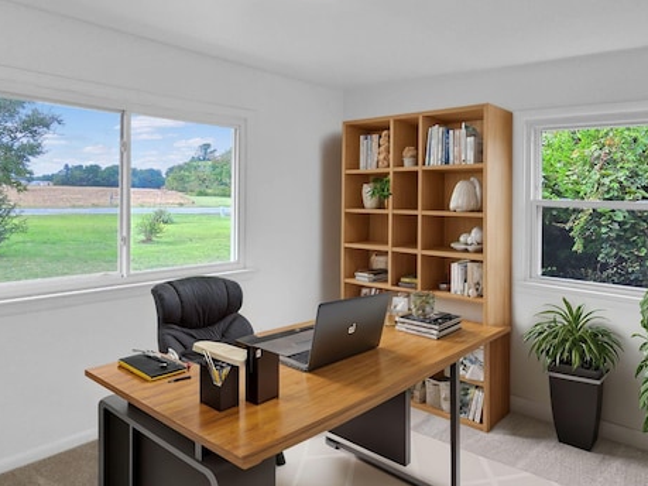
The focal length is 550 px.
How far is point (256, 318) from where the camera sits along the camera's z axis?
14.0 ft

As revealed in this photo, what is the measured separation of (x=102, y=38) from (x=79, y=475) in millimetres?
2476

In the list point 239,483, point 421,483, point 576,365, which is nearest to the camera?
point 239,483

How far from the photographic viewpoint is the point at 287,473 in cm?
295

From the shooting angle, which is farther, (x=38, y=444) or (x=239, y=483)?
(x=38, y=444)

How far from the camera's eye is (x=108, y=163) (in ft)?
11.0

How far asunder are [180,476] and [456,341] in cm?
140

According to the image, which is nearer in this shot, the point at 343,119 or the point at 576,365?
the point at 576,365

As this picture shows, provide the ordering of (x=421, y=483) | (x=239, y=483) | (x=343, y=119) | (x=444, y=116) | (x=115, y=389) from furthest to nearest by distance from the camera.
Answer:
(x=343, y=119), (x=444, y=116), (x=421, y=483), (x=115, y=389), (x=239, y=483)

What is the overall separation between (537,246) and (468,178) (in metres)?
0.69

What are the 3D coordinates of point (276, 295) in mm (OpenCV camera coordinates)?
(-394, 434, 4424)

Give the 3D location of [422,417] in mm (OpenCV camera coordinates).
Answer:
(694, 1234, 3867)

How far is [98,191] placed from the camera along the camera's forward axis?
3.32 metres

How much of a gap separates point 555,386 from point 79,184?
10.5 feet

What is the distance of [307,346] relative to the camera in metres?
2.36

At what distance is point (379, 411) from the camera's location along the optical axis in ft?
9.67

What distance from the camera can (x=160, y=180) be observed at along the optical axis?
3.66 metres

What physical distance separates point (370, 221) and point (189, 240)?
1689 mm

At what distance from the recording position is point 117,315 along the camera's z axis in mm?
3348

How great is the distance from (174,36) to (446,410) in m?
3.06

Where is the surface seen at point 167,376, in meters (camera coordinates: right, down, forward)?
(-0.58, 0.49, 1.97)

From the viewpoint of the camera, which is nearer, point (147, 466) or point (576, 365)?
point (147, 466)

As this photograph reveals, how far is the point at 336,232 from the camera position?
5004 millimetres
